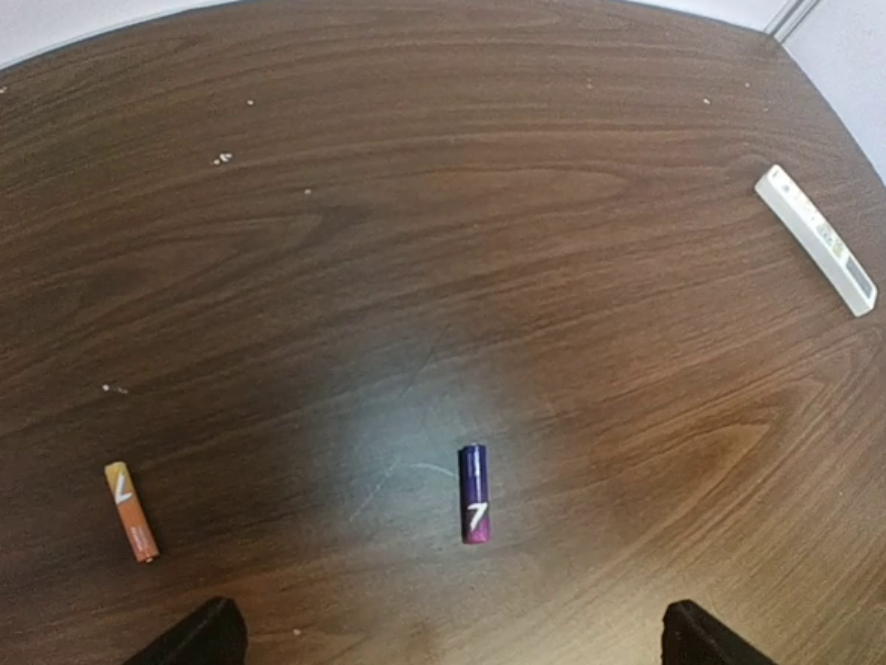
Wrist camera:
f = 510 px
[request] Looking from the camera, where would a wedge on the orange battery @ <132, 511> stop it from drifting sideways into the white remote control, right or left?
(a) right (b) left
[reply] (a)
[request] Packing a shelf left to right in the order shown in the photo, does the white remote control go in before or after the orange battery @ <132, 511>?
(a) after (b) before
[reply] (a)
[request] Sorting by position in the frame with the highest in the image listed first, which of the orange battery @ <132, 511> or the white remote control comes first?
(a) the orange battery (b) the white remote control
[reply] (b)
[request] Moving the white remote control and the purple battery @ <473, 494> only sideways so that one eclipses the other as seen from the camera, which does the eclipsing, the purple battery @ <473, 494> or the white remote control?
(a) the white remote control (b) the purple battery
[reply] (b)
